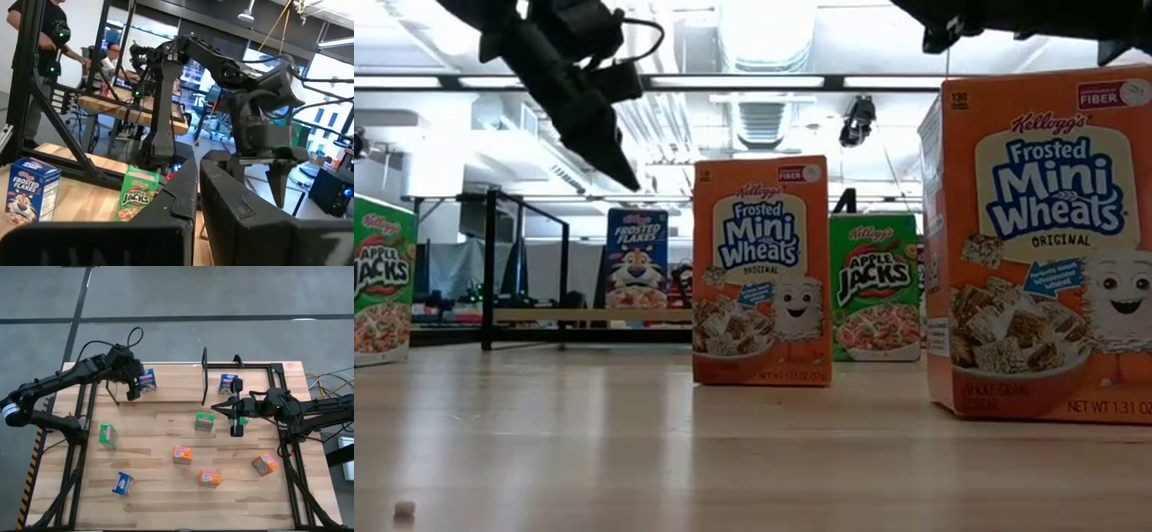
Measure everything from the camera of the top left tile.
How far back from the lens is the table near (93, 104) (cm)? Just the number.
164.9
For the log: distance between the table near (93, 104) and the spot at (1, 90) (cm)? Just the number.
296.8
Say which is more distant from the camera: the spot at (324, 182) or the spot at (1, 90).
spot at (1, 90)
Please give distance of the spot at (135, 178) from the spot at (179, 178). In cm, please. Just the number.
45.7
